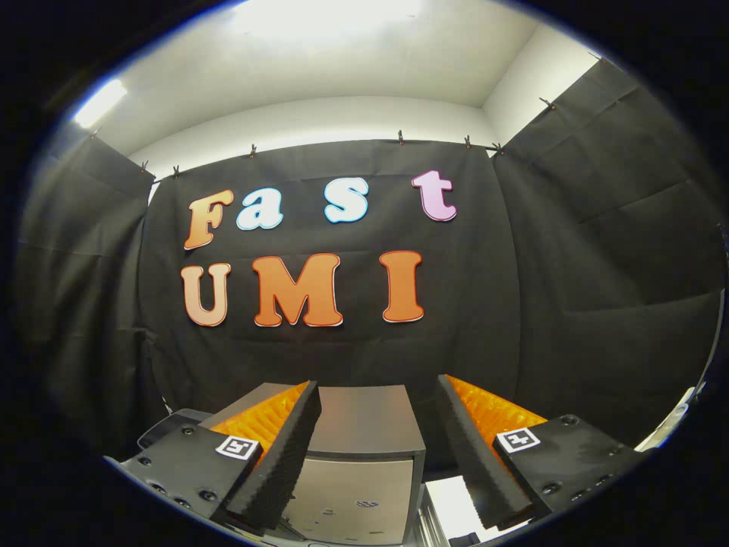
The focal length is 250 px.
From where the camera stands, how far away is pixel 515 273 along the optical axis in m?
0.938

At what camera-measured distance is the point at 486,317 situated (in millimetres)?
916

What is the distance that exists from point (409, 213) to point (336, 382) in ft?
2.851

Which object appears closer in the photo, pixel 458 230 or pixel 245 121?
pixel 458 230

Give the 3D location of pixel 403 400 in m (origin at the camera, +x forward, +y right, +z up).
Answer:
(0.467, 0.082, -0.314)

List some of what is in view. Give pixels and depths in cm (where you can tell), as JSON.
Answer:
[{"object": "black cloth wall", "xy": [528, 266], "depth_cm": 93.4}, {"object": "grey washing machine", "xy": [363, 456]}]

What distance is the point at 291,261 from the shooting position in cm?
101.2

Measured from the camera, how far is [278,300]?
975mm

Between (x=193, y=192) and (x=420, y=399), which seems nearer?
(x=420, y=399)

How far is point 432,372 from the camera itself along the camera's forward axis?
2.932ft

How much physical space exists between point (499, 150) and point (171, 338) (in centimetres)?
214.2

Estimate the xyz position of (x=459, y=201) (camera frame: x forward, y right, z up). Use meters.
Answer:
(1.049, 0.435, 0.385)

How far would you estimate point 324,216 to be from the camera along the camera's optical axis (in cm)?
106.4

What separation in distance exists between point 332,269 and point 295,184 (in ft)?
1.796

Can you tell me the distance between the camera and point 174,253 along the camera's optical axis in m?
1.069

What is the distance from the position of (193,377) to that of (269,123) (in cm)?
180.4

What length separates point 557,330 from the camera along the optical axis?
2.464 feet

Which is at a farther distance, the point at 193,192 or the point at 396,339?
the point at 193,192
